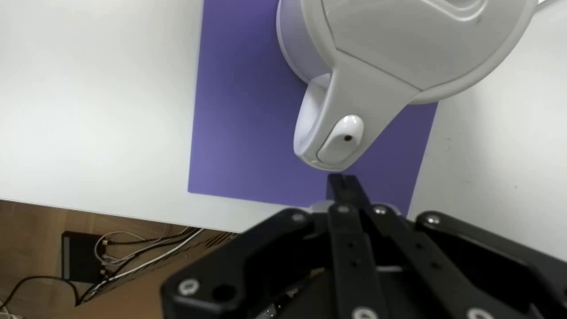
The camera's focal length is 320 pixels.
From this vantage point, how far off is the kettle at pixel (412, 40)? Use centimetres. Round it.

16 cm.

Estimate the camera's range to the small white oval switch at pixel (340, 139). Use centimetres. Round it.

18 cm.

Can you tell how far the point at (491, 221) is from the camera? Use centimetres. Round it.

40 cm.

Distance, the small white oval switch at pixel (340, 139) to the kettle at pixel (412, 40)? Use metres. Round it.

0.06 m.

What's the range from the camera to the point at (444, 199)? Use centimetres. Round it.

39 cm.

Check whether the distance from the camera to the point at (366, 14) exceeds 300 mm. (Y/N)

N.

